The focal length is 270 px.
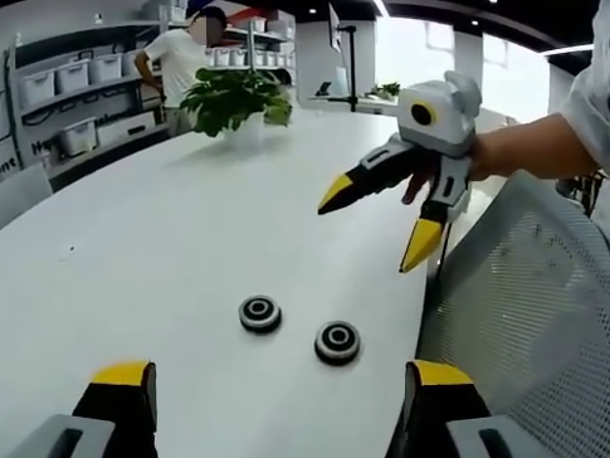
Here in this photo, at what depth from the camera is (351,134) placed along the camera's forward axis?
1.074m

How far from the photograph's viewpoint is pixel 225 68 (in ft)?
9.029

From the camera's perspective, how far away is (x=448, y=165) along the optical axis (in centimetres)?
22.6

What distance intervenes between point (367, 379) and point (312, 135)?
979 millimetres

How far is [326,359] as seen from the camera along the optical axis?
22.7 cm

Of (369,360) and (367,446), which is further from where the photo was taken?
(369,360)

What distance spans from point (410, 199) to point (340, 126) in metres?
1.055

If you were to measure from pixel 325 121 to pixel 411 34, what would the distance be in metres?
4.580

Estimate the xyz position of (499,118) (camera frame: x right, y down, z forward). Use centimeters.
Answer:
(371.5, -213.5, 374.8)

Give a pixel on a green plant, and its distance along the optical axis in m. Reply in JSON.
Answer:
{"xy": [234, 98], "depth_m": 0.748}

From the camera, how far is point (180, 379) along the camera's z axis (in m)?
0.205

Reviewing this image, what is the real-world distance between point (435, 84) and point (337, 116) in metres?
1.454

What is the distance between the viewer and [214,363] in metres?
0.225

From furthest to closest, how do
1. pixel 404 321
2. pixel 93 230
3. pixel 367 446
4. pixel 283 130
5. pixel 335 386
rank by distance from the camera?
pixel 283 130 > pixel 93 230 > pixel 404 321 > pixel 335 386 > pixel 367 446

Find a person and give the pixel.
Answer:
(190, 57)

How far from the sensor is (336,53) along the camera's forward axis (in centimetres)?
451.3

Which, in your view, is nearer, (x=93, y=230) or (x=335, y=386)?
(x=335, y=386)

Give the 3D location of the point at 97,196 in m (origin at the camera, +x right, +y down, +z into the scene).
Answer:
(-0.602, -0.104, 0.604)

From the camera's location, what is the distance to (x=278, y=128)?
45.95 inches
